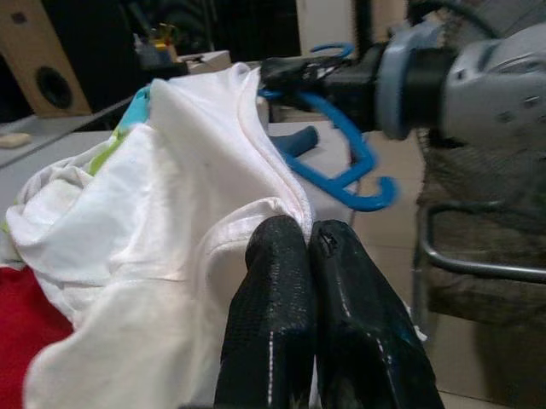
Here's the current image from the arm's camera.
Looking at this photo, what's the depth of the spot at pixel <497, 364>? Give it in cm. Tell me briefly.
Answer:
About 89.3 cm from the camera.
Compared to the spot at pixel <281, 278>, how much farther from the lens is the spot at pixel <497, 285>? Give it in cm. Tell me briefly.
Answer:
The gap is 60.8 cm.
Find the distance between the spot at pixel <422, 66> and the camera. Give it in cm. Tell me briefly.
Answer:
It's about 20.8 cm away.
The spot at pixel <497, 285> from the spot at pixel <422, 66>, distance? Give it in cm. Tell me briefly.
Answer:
Around 63.0 cm.
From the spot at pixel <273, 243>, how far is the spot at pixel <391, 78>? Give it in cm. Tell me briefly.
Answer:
Roughly 17.5 cm.
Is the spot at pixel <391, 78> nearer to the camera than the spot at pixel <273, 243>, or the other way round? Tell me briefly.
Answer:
The spot at pixel <273, 243>, it seems.
